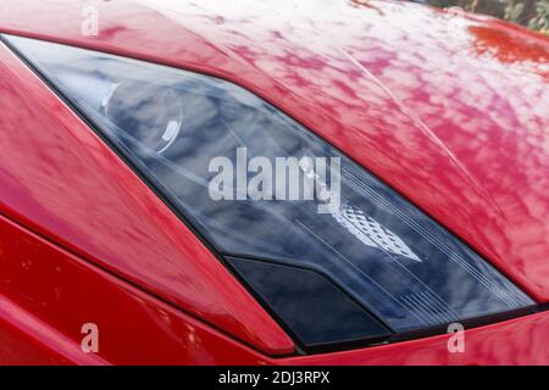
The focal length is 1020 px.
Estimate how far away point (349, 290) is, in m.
1.010
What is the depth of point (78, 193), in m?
1.010
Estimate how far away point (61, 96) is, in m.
1.094
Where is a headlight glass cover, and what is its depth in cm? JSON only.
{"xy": [278, 233], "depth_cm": 103.4}
